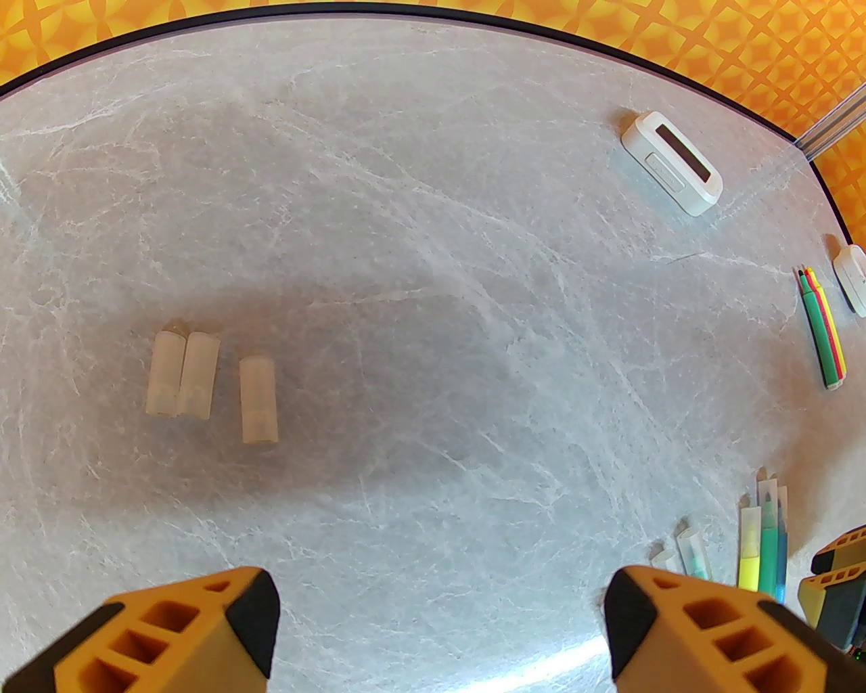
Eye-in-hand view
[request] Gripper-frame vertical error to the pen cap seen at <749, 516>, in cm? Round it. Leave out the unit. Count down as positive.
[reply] 12
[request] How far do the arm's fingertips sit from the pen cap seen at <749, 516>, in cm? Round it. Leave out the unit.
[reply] 27
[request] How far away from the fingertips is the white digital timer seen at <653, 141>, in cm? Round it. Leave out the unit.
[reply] 33
